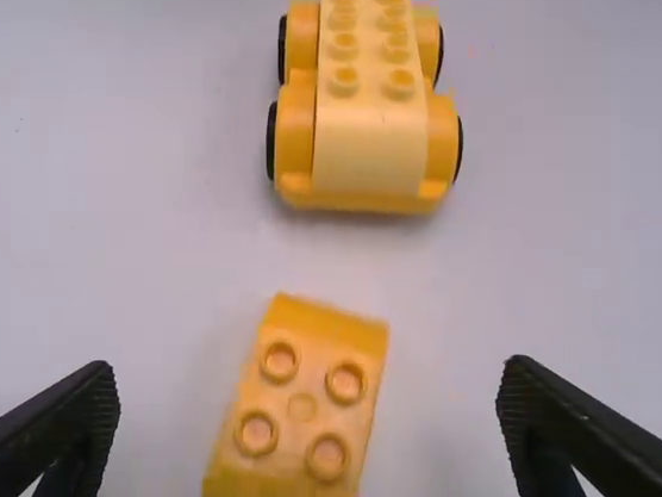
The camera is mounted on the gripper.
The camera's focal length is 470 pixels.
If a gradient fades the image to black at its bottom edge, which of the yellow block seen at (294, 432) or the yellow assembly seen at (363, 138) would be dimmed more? the yellow block
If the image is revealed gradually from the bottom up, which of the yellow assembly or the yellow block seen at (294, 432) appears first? the yellow block
